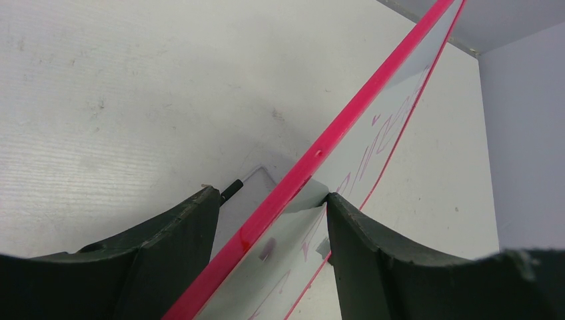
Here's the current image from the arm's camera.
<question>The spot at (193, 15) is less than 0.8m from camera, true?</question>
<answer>yes</answer>
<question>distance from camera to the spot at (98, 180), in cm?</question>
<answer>Somewhere near 25.8cm.</answer>
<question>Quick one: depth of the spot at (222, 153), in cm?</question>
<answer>It's roughly 32.6cm from the lens.</answer>
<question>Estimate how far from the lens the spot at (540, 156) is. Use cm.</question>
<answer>Looks like 65.4cm.</answer>
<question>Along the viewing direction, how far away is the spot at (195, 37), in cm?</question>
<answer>The spot at (195, 37) sits about 32.8cm away.</answer>
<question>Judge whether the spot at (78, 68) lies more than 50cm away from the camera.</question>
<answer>no</answer>
